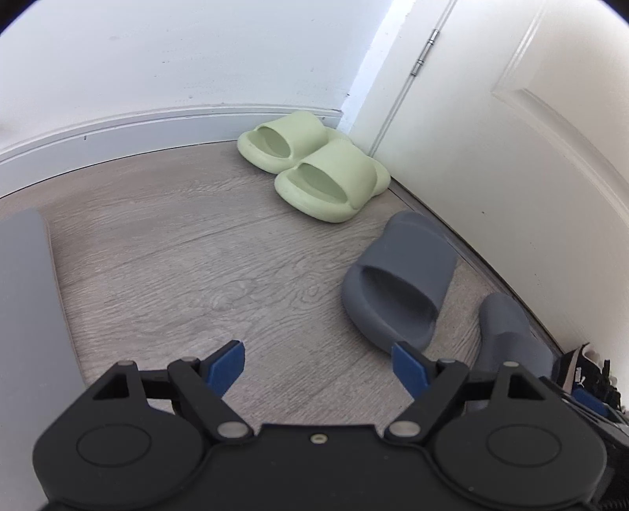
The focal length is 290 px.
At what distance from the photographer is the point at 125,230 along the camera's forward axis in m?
0.255

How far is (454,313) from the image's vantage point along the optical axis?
1.192 feet

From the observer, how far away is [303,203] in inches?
14.15

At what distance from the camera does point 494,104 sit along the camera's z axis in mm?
358

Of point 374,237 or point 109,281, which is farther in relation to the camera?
point 374,237

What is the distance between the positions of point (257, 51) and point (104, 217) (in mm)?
326

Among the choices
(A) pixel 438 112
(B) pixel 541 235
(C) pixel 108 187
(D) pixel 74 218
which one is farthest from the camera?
(A) pixel 438 112

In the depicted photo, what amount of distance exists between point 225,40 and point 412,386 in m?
0.453

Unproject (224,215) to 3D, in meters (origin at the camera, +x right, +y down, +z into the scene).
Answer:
(-0.114, -0.066, 0.325)

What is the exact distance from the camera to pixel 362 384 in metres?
0.246

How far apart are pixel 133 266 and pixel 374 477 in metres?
0.270

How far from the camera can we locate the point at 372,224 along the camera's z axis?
42.9 cm

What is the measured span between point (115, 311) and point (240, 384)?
12.4 centimetres

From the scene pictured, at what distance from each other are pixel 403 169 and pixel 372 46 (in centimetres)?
27.6

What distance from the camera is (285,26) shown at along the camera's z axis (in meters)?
0.333

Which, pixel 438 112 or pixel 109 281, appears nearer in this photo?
pixel 109 281

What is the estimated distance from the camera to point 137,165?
325 millimetres

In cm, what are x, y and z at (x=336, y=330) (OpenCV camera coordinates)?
(1.5, 5.7, 27.7)

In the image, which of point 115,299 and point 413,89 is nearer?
point 115,299

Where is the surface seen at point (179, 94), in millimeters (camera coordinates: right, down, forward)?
(-203, -253, 325)

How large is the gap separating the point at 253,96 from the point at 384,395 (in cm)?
47.1

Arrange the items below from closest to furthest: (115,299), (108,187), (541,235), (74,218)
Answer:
(115,299), (74,218), (108,187), (541,235)

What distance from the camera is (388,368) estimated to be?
267 mm
